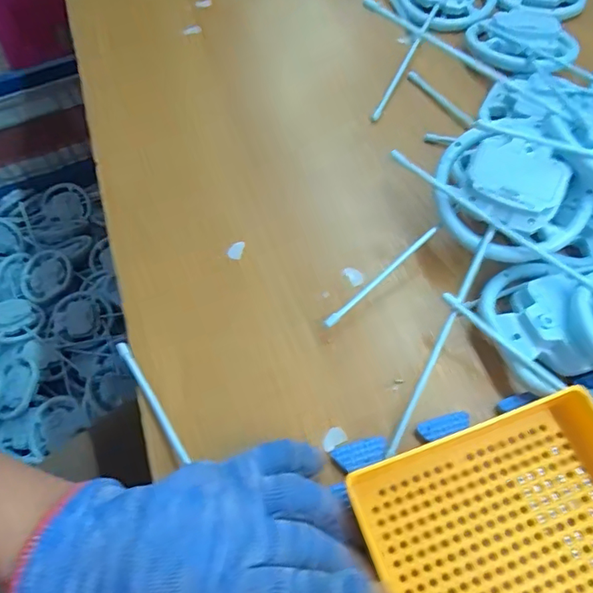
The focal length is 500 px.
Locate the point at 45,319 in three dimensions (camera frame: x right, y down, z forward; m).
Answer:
(-0.464, 0.041, 0.934)

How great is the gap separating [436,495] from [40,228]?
1.10 meters

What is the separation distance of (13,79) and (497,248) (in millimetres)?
1096

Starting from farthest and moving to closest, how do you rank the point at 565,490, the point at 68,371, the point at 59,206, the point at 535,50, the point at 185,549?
1. the point at 59,206
2. the point at 68,371
3. the point at 535,50
4. the point at 565,490
5. the point at 185,549

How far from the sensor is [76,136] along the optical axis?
1.17 metres

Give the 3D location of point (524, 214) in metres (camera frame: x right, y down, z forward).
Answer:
(0.155, -0.056, 0.335)

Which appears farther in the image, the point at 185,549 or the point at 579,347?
the point at 579,347

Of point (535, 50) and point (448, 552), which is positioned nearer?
point (448, 552)

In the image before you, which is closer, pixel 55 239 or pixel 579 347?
pixel 579 347

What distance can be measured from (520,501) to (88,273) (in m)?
0.91

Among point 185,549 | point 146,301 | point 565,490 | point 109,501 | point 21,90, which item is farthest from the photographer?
point 21,90

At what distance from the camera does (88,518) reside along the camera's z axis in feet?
0.80

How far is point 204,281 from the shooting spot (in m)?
0.38

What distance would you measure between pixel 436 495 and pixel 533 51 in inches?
16.68

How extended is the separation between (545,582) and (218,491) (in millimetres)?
178

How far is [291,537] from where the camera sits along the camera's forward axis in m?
0.24

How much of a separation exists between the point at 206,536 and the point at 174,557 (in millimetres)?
16

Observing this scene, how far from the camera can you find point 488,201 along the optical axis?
33.8 cm

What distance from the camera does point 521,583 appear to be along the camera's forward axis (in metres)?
0.27

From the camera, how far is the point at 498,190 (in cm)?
33.4

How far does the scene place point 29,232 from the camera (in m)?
1.13

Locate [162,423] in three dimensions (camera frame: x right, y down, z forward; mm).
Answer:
(-87, 82, 330)

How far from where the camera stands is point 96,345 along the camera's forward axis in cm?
90.9
